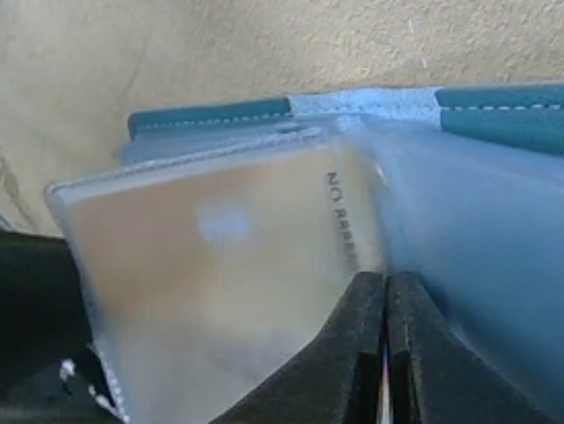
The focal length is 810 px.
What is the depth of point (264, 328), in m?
0.154
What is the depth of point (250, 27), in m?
0.157
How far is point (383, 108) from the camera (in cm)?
13.5
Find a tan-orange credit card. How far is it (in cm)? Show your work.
Location: (219, 264)
Edge pixels: (93, 312), (381, 250)
Size in pixels = sqrt((381 - 93)^2 + (312 - 250)^2) = 295 px
True size ≈ 5.5 cm
Distance = focal length * true size / size in pixels = 810 * 5.5 / 295 = 15.1 cm
